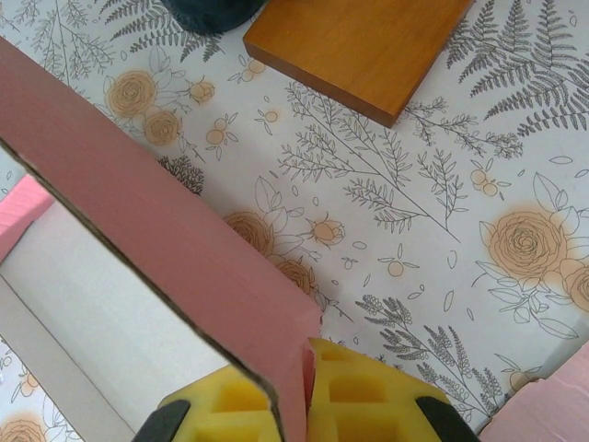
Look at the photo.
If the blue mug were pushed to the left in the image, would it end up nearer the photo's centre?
no
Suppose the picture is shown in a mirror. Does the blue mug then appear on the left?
no
